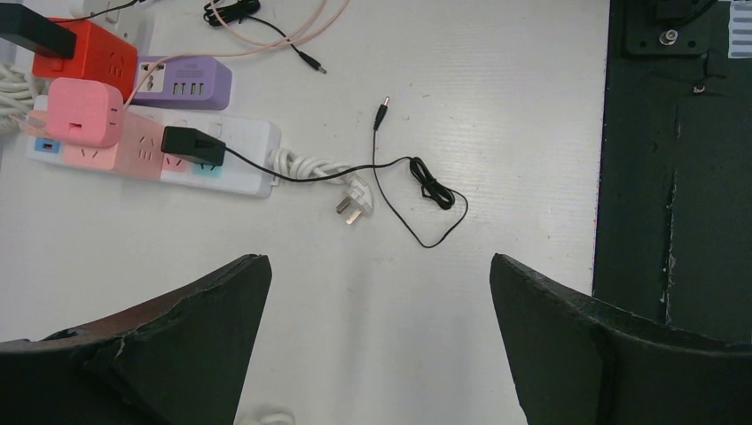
Q: Which way is the long power strip at (252, 136) from the gripper, left or right?
A: Left, that's it.
Q: how far forward along the gripper's pointing direction is the purple USB strip at (189, 83) relative to the finger tips
(Unit: cm) Roughly is fine.
A: About 31 cm along the axis.
Q: would 40 cm of forward travel leave the gripper short of the long power strip at (252, 136)
Yes or no?
A: no
Q: Advance the TCP 53 cm along its approach direction: would it remain short of the red cube adapter? Yes or no?
A: no
